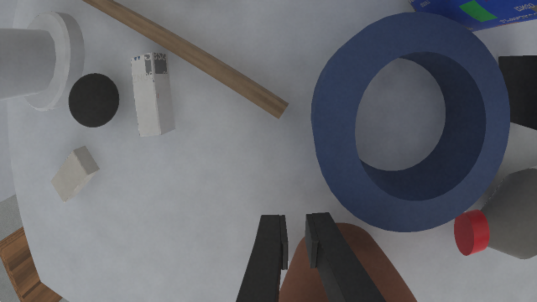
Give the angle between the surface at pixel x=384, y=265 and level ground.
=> approx. 81 degrees
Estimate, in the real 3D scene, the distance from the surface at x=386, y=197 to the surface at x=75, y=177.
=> approx. 234mm
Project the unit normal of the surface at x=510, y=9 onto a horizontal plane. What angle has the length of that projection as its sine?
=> approx. 90 degrees
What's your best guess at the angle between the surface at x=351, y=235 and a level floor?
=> approx. 80 degrees
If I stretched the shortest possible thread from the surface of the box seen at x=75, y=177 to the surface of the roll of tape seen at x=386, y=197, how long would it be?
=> approx. 180mm
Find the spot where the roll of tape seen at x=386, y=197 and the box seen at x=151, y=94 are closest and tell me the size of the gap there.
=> approx. 94mm
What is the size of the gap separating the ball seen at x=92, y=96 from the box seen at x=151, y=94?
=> approx. 20mm
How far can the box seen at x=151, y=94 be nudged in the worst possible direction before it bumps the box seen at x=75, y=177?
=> approx. 73mm
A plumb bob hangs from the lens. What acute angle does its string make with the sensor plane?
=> approx. 73 degrees
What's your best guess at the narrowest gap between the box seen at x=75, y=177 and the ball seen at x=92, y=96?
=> approx. 35mm
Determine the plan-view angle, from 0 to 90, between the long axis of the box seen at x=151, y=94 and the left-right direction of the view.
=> approx. 85 degrees
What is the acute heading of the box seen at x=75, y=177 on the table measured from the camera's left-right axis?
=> approx. 35 degrees
